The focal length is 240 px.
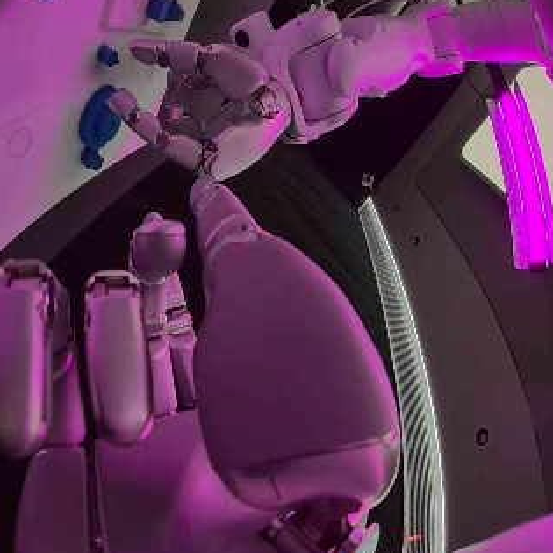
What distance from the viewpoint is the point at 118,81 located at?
0.180m

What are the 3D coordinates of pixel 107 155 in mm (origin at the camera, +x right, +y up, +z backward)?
(-218, 133, -242)

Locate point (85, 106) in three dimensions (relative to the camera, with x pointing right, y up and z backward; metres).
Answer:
(-0.176, 0.136, -0.152)

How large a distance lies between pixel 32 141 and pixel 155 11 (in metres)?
0.152

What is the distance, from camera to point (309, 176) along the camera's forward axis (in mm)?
2486

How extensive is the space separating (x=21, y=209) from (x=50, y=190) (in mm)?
38

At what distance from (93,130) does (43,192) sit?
0.075 m

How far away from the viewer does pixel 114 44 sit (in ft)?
0.468

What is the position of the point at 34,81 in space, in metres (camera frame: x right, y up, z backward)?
(-0.162, 0.115, -0.082)

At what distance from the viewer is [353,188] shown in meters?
3.302

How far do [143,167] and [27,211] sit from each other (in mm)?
289

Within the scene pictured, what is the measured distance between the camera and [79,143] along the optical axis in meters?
0.173

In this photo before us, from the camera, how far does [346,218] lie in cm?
275.2

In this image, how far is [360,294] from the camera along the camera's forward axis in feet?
6.613

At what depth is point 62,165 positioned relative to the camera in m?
0.162

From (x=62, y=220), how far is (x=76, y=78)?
0.159 metres

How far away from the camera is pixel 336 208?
2.636 metres

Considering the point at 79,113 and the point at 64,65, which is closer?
the point at 64,65

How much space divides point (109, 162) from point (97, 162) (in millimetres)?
72
